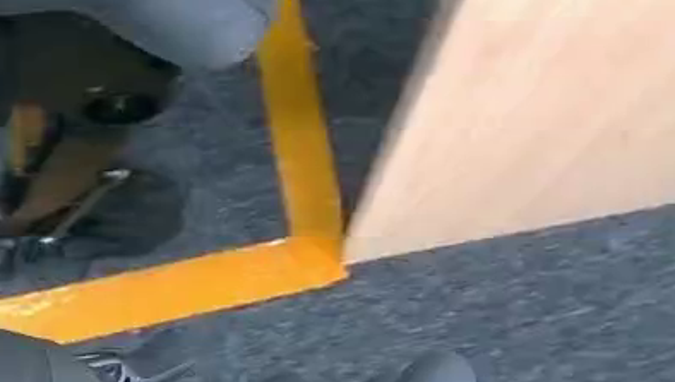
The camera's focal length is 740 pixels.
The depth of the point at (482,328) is 30.4 inches.
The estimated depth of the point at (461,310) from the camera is 30.5 inches.
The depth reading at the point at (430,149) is 18.9 inches.
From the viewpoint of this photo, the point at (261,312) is 29.5 inches away.
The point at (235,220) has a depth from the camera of 30.7 inches.
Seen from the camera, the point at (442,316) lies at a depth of 30.4 inches.
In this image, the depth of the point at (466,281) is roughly 31.0 inches.
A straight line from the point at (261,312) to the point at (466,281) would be 8.5 inches long.
